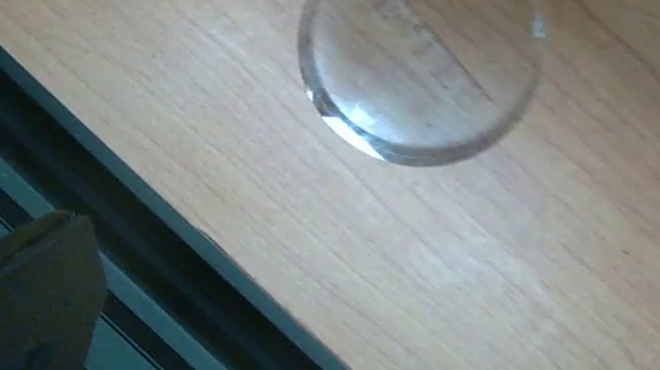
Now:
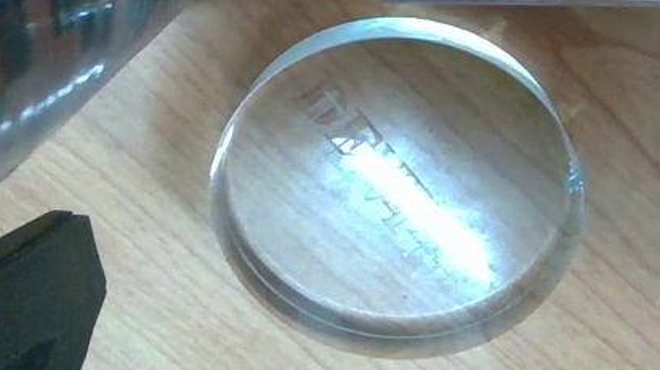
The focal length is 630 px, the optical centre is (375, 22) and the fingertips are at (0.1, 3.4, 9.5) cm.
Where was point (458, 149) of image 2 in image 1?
[461, 11]
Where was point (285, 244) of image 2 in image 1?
[348, 89]
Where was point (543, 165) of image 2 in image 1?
[519, 19]
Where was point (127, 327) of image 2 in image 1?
[236, 168]
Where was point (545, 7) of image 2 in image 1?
out of view
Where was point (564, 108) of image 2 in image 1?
out of view
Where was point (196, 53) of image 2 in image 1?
out of view
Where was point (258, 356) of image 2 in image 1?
[328, 188]
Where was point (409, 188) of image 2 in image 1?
[431, 41]
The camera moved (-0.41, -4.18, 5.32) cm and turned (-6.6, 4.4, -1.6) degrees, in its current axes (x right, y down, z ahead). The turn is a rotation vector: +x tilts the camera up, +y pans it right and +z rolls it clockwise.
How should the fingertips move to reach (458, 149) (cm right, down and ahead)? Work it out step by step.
Match in image 1: (461, 11)
Lens distortion: small
Without the rotation = (461, 11) rotated by (6.6, -4.4, 1.6) degrees = (414, -60)
Parallax in y = -60 - 149 = -209 px
Pixels from centre = -60 - 22 = -82 px
Depth = (focal length * move down - pixels from centre * move ahead) / parallax = (630 * (-4.18) - (-82) * 5.32) / (-209) = (-2633.4 - (-436.24)) / (-209) = -2197.16 / (-209) = 10.5 cm
Right of the camera = (x - centre x) * depth / focal length = (458 - 375) * 10.5 / 630 = 1.4 cm
Down from the camera = (y - centre y) * depth / focal length = (149 - 22) * 10.5 / 630 = 2.1 cm
From the fingertips = (right, down, depth) - fingertips = (1.4, 2.1, 10.5) - (0.1, 3.4, 9.5) = (1.3, -1.3, 1.0) cm
Would the fingertips close on that exact spot? maybe
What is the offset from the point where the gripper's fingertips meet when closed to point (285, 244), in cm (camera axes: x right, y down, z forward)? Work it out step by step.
Match in image 1: (348, 89)
Lens distortion: small
Without the rotation = (348, 89) rotated by (6.6, -4.4, 1.6) degrees = (299, 15)
Parallax in y = 15 - 244 = -229 px
Pixels from centre = 15 - 22 = -7 px
Depth = (focal length * move down - pixels from centre * move ahead) / parallax = (630 * (-4.18) - (-7) * 5.32) / (-229) = (-2633.4 - (-37.24)) / (-229) = -2596.16 / (-229) = 11.3 cm
Right of the camera = (x - centre x) * depth / focal length = (285 - 375) * 11.3 / 630 = -1.6 cm
Down from the camera = (y - centre y) * depth / focal length = (244 - 22) * 11.3 / 630 = 4.0 cm
From the fingertips = (right, down, depth) - fingertips = (-1.6, 4.0, 11.3) - (0.1, 3.4, 9.5) = (-1.7, 0.6, 1.8) cm
Would the fingertips close on that exact spot? maybe
